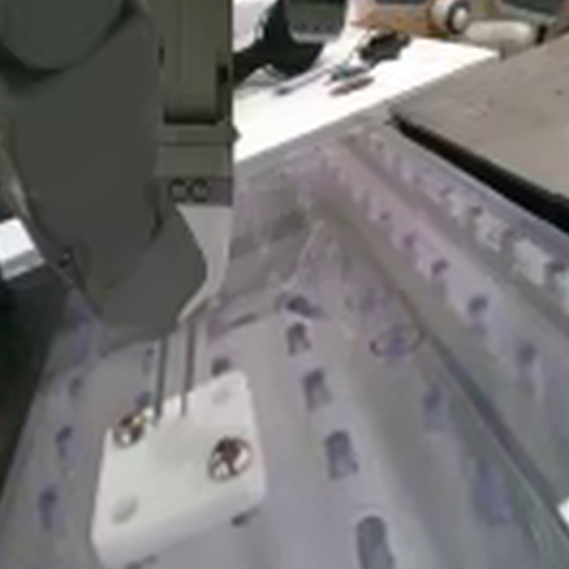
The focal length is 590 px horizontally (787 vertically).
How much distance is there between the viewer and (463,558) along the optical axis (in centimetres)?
11.0

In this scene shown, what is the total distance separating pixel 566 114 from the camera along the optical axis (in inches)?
10.56

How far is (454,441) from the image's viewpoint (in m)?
0.133

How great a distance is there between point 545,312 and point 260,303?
0.095m

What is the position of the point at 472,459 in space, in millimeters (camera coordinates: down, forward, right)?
(28, 128, 40)

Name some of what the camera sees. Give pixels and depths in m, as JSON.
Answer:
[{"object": "small white block", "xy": [178, 480], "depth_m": 0.139}, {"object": "paper clip", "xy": [174, 368], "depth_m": 0.195}]

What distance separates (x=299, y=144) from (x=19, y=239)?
0.324 metres

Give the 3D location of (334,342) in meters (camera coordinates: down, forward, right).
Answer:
(0.013, 0.178, 0.015)

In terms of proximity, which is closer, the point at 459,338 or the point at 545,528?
the point at 545,528

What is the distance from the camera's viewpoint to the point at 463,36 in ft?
8.052

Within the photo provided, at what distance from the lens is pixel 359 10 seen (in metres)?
1.081

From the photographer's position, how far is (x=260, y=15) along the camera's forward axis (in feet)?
3.299

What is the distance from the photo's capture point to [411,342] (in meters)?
0.166

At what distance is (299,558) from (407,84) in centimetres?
61.5

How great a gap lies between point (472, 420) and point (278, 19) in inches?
32.94

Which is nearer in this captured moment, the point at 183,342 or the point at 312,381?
the point at 312,381

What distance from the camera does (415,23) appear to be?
2513 millimetres
